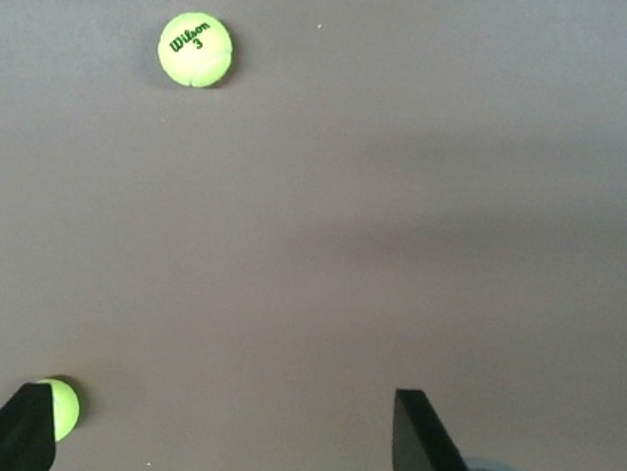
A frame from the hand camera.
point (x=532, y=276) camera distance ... 65.0cm
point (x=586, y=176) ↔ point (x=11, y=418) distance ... 61.9cm
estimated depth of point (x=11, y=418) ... 12.7cm
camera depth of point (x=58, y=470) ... 67.0cm
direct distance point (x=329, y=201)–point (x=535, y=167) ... 21.6cm
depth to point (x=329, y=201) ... 61.1cm
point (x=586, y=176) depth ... 62.5cm
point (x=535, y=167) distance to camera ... 61.8cm
